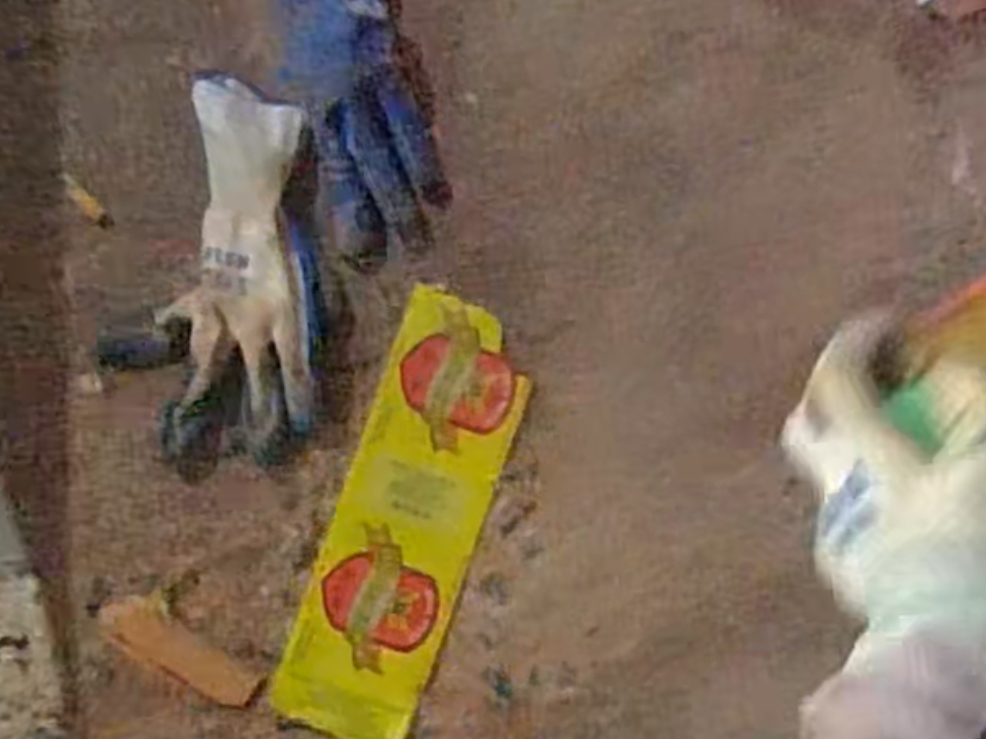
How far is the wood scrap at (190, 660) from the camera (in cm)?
59.9
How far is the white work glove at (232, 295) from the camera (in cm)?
58.7
